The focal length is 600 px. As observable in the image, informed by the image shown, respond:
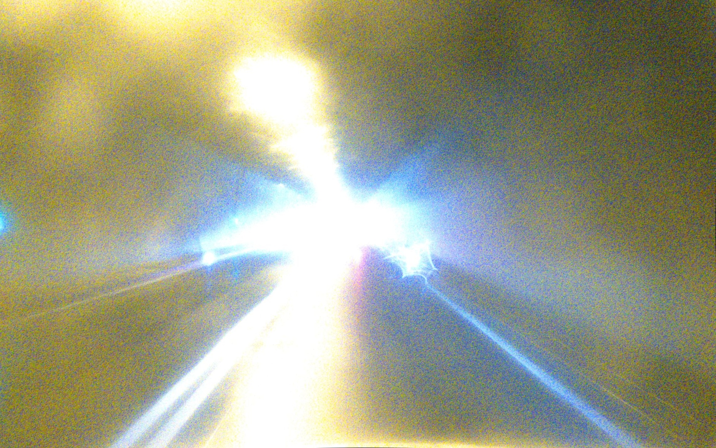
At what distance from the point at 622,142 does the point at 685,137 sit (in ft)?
4.92

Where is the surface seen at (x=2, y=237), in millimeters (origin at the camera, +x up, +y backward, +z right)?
(-312, -11791, -7069)

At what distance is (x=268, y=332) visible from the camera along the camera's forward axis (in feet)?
28.6

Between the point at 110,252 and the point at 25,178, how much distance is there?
4.28 meters

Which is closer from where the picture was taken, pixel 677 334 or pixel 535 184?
pixel 677 334

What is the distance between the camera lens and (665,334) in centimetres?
687

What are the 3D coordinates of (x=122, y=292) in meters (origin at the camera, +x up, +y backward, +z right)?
(-1.50, -13.18, -5.29)

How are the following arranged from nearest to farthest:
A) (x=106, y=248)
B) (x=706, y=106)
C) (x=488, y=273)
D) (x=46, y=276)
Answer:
(x=706, y=106) → (x=46, y=276) → (x=488, y=273) → (x=106, y=248)

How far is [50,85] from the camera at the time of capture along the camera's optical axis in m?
12.7

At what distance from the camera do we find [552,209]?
11361 mm

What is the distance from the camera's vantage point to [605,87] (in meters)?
8.54

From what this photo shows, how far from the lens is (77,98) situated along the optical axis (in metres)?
13.9

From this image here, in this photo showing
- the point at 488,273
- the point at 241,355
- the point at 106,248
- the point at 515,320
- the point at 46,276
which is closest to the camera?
the point at 241,355

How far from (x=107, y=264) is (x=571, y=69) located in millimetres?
12275

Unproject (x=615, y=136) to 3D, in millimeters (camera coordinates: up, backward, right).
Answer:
(1118, -8431, 3528)

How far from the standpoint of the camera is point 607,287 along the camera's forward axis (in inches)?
334

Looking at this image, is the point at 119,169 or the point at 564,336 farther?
the point at 119,169

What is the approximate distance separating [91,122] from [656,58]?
494 inches

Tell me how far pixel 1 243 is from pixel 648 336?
1110cm

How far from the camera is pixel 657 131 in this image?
7.44 meters

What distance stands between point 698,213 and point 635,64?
6.98 ft

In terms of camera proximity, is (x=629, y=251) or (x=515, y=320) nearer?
(x=629, y=251)

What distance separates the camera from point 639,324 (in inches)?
294
